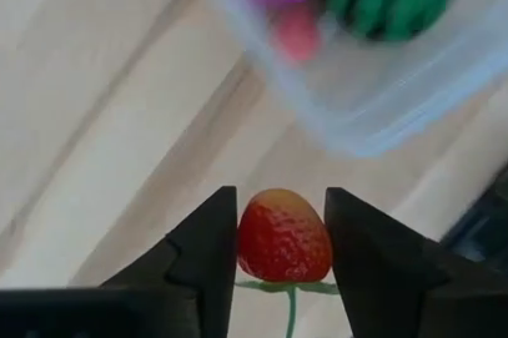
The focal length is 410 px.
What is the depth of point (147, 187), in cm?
23.2
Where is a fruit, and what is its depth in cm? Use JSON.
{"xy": [283, 235], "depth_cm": 9.6}
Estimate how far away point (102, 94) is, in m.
0.215
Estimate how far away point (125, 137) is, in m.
0.223
